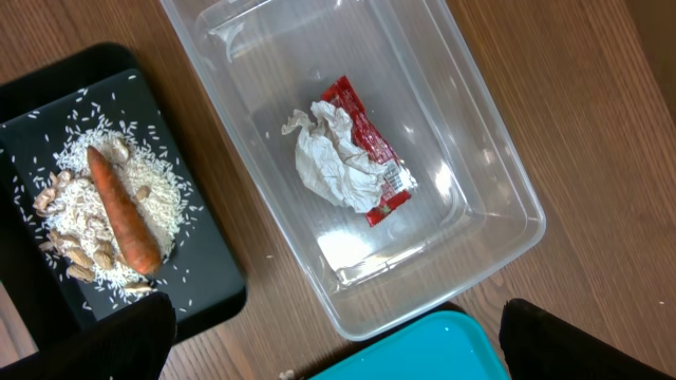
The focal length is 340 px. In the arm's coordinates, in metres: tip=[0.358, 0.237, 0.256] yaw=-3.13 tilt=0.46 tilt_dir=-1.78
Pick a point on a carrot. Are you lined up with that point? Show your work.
Carrot: pixel (137, 243)
Going straight down, the gripper lands at: (311, 220)
Gap right in the picture ≈ -0.160 m
Gap up in the picture ≈ -0.018 m
Picture right, in the arm's axes = (cos(yaw), sin(yaw)) = (cos(-3.13), sin(-3.13)) = (-1.000, -0.012)
Picture up, in the arm's axes = (-sin(yaw), cos(yaw)) = (0.012, -1.000)
Move = gap right * picture right + gap up * picture up = -0.160 * (-1.000, -0.012) + (-0.018) * (0.012, -1.000) = (0.160, 0.020) m
Goal = tip + move = (0.358, 0.237) + (0.160, 0.020) = (0.518, 0.257) m
Length of the move = sqrt(0.160^2 + 0.020^2) = 0.161 m
Lined up (within 0.02 m)? 0.161 >= 0.02, so no
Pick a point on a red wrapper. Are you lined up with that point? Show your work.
Red wrapper: pixel (339, 95)
Going straight down, the gripper lands at: (311, 220)
Gap right in the picture ≈ 0.022 m
Gap up in the picture ≈ 0.117 m
Picture right, in the arm's axes = (cos(yaw), sin(yaw)) = (cos(-3.13), sin(-3.13)) = (-1.000, -0.012)
Picture up, in the arm's axes = (-sin(yaw), cos(yaw)) = (0.012, -1.000)
Move = gap right * picture right + gap up * picture up = 0.022 * (-1.000, -0.012) + 0.117 * (0.012, -1.000) = (-0.021, -0.117) m
Goal = tip + move = (0.358, 0.237) + (-0.021, -0.117) = (0.337, 0.120) m
Length of the move = sqrt((-0.021)^2 + (-0.117)^2) = 0.119 m
Lined up (within 0.02 m)? 0.119 >= 0.02, so no
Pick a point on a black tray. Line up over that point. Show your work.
Black tray: pixel (99, 70)
Going straight down, the gripper lands at: (311, 220)
Gap right in the picture ≈ -0.201 m
Gap up in the picture ≈ 0.144 m
Picture right, in the arm's axes = (cos(yaw), sin(yaw)) = (cos(-3.13), sin(-3.13)) = (-1.000, -0.012)
Picture up, in the arm's axes = (-sin(yaw), cos(yaw)) = (0.012, -1.000)
Move = gap right * picture right + gap up * picture up = -0.201 * (-1.000, -0.012) + 0.144 * (0.012, -1.000) = (0.203, -0.142) m
Goal = tip + move = (0.358, 0.237) + (0.203, -0.142) = (0.561, 0.095) m
Length of the move = sqrt(0.203^2 + (-0.142)^2) = 0.248 m
Lined up already (within 0.02 m)? 0.248 >= 0.02, so no
